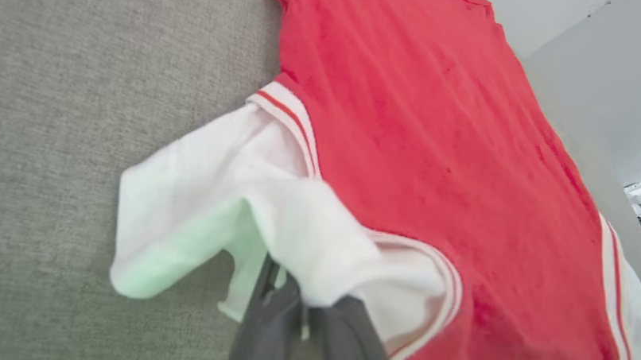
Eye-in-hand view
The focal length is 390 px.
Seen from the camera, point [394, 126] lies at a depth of 8 in.
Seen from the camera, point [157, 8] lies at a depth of 6 in.
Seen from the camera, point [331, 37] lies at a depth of 8 in.
